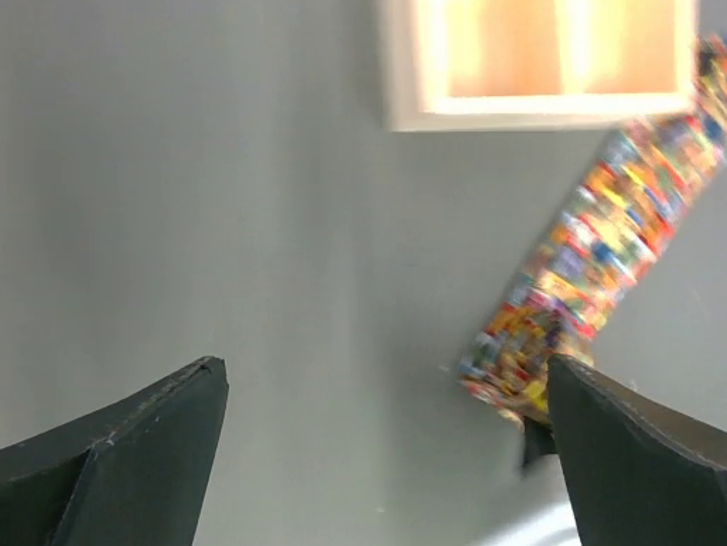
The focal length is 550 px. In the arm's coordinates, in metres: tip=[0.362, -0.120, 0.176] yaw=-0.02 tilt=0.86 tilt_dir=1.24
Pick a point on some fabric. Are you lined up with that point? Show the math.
Fabric: at (654, 166)
Going straight down, the gripper lands at: (286, 316)
Offset right in the image ~ 0.236 m
Offset up in the image ~ 0.092 m
Image right, in the arm's axes = (cos(yaw), sin(yaw)) = (cos(-0.02), sin(-0.02)) = (1.000, -0.020)
Image up, in the arm's axes = (-sin(yaw), cos(yaw)) = (0.020, 1.000)
Move = offset right * image right + offset up * image up = 0.236 * (1.000, -0.020) + 0.092 * (0.020, 1.000) = (0.238, 0.087) m
New position = tip + move = (0.362, -0.120) + (0.238, 0.087) = (0.600, -0.033) m
Distance to move = sqrt(0.238**2 + 0.087**2) = 0.253 m
Lined up (within 0.02 m)? 0.253 >= 0.02, so no
